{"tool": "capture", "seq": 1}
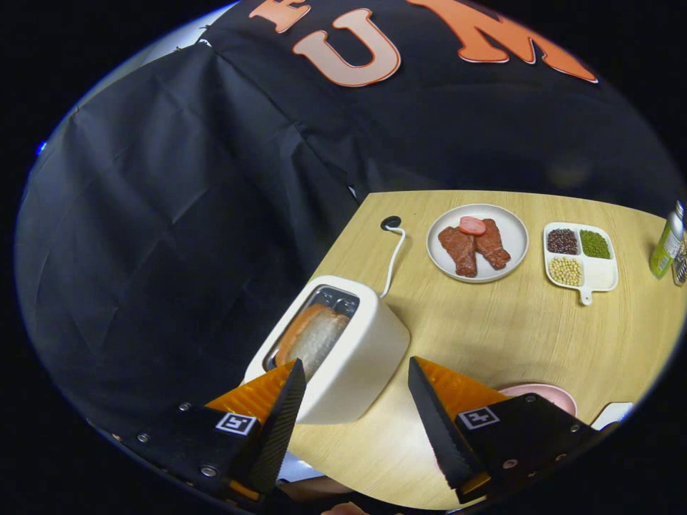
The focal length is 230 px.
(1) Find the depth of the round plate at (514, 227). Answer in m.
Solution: 0.369
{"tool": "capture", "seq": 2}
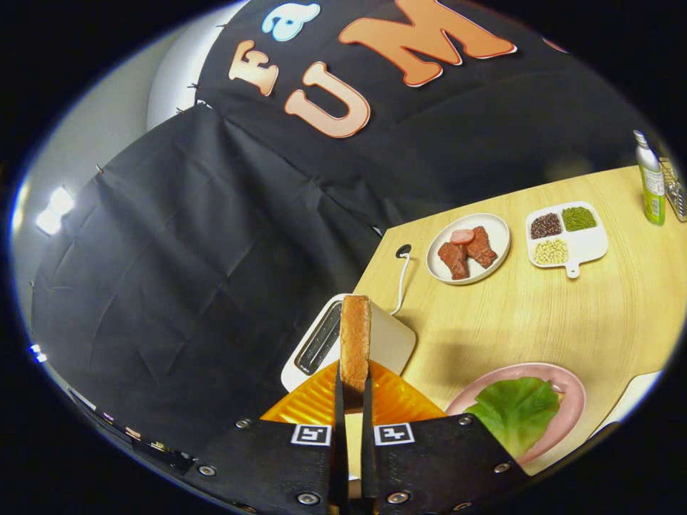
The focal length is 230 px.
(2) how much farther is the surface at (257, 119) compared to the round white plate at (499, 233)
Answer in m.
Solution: 0.436
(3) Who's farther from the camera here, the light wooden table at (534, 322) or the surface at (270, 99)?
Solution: surface at (270, 99)
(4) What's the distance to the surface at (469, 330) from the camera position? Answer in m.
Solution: 0.330
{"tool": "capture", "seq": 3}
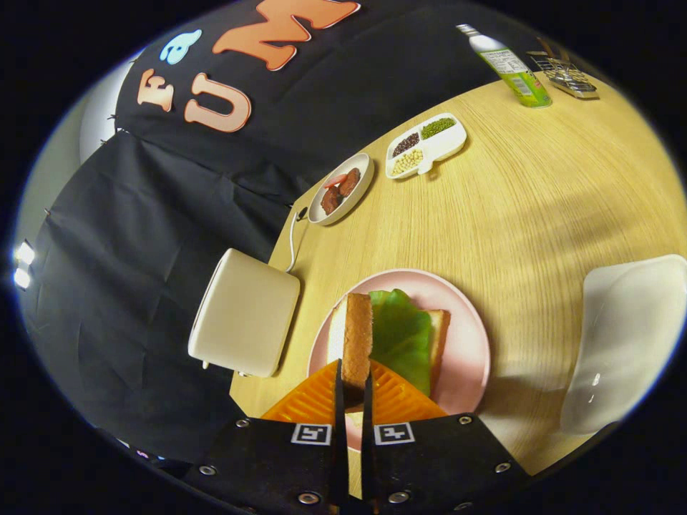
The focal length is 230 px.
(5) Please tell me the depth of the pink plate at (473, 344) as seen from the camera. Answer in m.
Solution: 0.139
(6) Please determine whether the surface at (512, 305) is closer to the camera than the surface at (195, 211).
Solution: yes
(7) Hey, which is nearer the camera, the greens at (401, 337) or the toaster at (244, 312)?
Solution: greens
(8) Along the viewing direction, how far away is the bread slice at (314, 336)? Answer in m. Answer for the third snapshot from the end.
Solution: 0.246
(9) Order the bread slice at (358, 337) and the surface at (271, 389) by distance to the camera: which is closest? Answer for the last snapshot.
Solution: bread slice at (358, 337)
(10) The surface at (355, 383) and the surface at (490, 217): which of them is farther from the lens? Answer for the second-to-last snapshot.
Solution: surface at (490, 217)
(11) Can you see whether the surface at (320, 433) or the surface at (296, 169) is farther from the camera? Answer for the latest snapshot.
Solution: surface at (296, 169)
